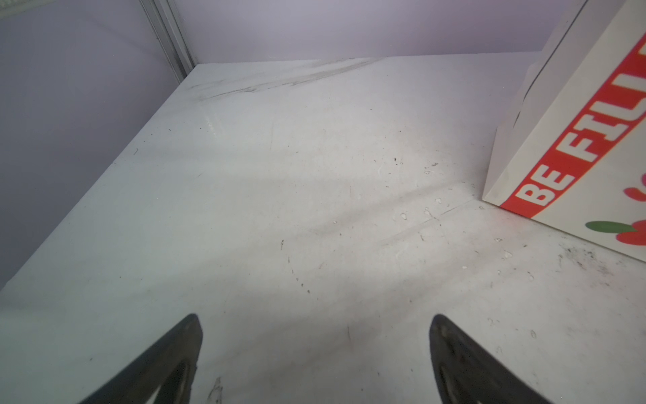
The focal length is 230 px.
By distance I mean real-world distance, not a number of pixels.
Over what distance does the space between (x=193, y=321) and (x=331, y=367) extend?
0.078 m

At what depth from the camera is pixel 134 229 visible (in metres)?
0.190

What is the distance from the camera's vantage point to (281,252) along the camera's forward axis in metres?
0.168

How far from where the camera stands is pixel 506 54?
1.071 ft

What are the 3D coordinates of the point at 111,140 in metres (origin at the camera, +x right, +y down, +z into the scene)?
(-0.238, -0.062, 0.262)

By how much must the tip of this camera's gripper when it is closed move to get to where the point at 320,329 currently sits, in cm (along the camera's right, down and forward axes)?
(0.3, 2.2, 4.2)

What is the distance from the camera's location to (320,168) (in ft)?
0.711

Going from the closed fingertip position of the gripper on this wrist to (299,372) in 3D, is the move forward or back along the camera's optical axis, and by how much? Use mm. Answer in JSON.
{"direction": "forward", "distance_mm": 30}

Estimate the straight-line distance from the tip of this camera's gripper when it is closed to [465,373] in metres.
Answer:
0.053

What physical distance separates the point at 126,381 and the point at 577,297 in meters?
0.223

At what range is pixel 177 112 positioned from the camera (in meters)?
0.299

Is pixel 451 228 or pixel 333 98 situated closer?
pixel 451 228

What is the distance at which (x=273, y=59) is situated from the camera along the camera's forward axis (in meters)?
0.396

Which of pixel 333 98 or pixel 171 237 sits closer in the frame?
pixel 171 237

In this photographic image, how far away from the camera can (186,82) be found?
1.145 feet

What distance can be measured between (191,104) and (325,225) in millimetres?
260

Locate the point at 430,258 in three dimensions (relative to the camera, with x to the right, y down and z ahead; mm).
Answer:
(78, 39, 157)

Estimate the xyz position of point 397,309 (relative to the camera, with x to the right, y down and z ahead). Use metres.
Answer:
(0.049, 0.064, 0.139)

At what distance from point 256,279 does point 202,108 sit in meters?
0.242

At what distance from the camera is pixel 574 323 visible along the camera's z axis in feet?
0.423

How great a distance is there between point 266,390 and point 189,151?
221 millimetres

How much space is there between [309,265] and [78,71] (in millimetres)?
307

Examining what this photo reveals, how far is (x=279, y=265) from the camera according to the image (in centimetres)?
16.2

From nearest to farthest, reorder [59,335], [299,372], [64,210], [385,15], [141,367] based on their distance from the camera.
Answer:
[141,367] < [299,372] < [59,335] < [64,210] < [385,15]

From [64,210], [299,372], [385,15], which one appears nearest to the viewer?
[299,372]

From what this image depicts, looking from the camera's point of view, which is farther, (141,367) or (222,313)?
(222,313)

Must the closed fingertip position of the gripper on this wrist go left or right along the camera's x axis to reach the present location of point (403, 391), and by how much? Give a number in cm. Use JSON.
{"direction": "right", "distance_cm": 4.5}
